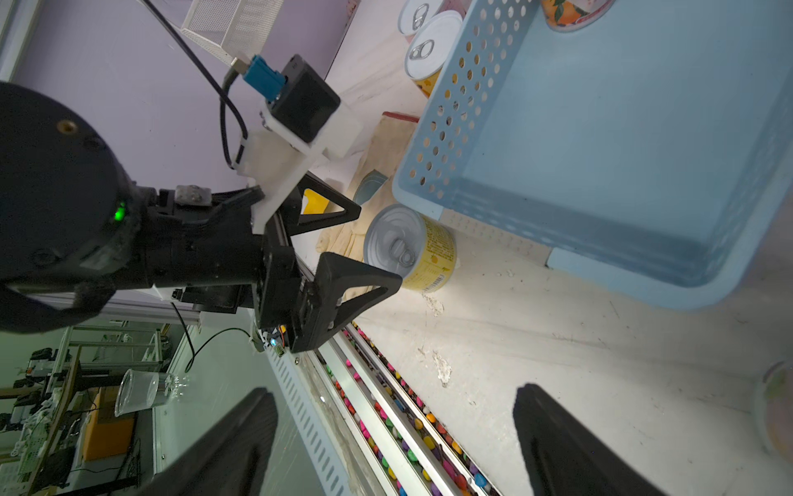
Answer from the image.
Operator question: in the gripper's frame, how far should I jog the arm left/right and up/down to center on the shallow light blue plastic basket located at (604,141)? right: 7 inches, then up: 2 inches
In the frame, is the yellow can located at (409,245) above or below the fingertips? above
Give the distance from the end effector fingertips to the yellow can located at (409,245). about 7 inches
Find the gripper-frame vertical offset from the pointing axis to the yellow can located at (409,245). down: 1 inch
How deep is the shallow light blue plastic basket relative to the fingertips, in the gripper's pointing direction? about 7 inches
